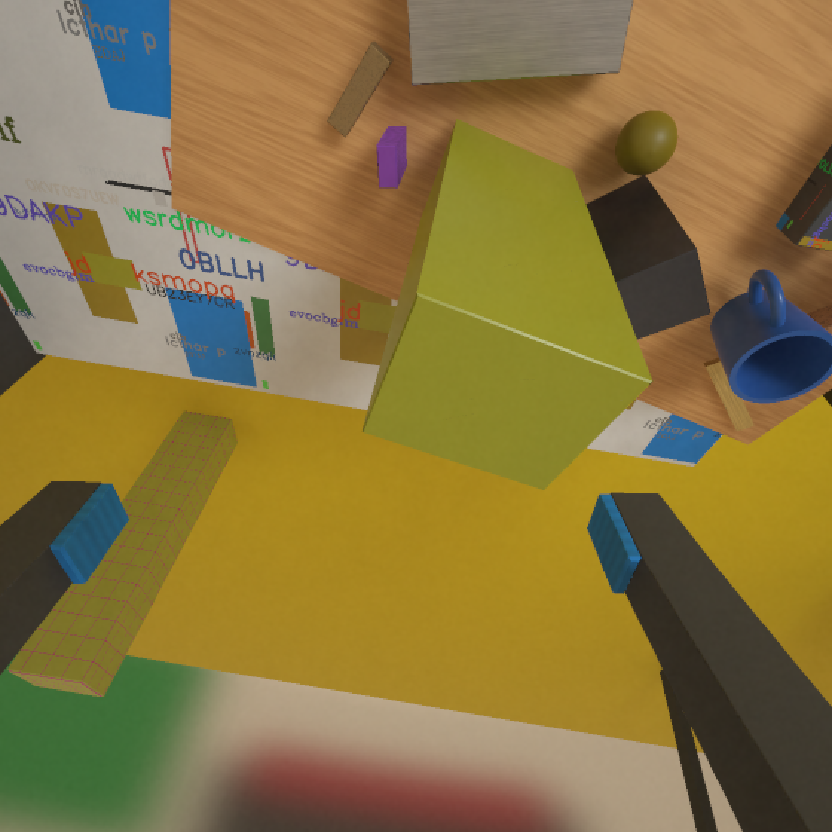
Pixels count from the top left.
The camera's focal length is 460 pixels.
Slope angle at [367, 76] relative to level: 0°
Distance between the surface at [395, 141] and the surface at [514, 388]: 22.8cm
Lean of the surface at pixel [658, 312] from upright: 90°
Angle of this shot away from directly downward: 46°
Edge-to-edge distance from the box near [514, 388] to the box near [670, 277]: 1.9cm
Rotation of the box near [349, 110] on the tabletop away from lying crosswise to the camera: 51°
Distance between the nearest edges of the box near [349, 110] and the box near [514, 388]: 5.7cm
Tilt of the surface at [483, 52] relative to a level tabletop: 0°
